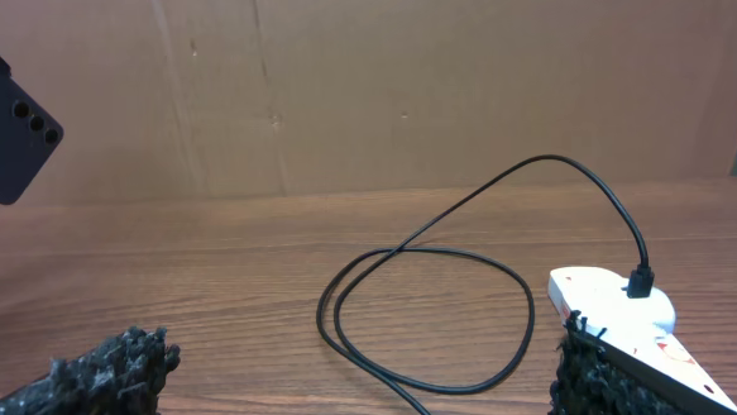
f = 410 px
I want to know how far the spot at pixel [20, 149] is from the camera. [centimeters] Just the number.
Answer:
30
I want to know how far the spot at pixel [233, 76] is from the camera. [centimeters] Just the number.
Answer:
58
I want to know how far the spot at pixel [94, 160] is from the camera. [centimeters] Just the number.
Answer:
65
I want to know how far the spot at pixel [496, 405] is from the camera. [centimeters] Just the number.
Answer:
29
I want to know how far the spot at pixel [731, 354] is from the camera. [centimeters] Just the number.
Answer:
32
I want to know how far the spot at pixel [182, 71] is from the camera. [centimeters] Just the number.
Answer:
58
